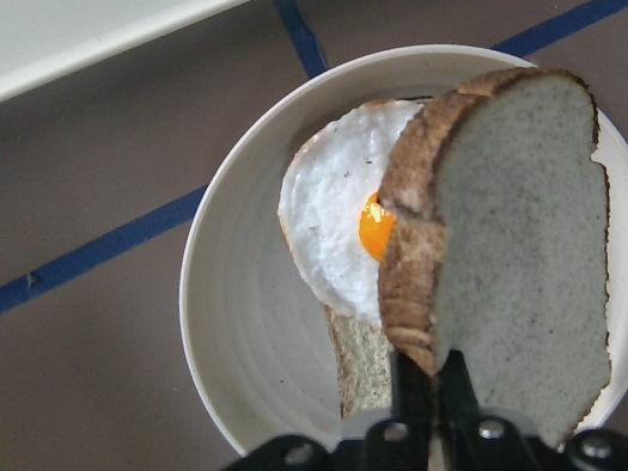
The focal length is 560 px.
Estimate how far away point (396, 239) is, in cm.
14.1
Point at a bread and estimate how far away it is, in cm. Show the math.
Position in the image: (493, 268)
Opposite edges: (490, 73), (495, 404)
Size in the image = √((495 − 490)² + (404 − 73)²) = 331 px
True size ≈ 9.2 cm
Distance = focal length × true size ÷ size in the image = 560 × 9.2 ÷ 331 = 15.6 cm
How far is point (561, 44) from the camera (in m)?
0.243
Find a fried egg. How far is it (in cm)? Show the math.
Position in the image: (336, 226)
Opposite edges: (322, 301), (358, 107)
Size in the image = √((358 − 322)² + (301 − 107)²) = 197 px
True size ≈ 7.7 cm
Distance = focal length × true size ÷ size in the image = 560 × 7.7 ÷ 197 = 21.9 cm
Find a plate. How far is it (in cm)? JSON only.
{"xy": [254, 326], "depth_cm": 23.0}
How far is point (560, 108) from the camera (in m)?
0.153
